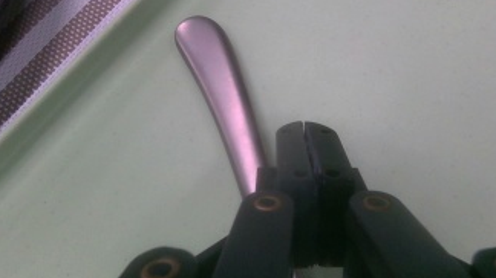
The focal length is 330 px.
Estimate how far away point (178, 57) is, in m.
0.128
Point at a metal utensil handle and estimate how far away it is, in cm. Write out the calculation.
Location: (222, 90)
Edges: (211, 109), (247, 93)
Apparent size = √((247 − 211)² + (109 − 93)²) = 39 px
Physical size ≈ 1.4 cm
Depth = focal length × physical size ÷ apparent size = 330 × 1.4 ÷ 39 = 11.8 cm
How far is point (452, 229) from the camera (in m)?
0.109
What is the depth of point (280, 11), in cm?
13.2
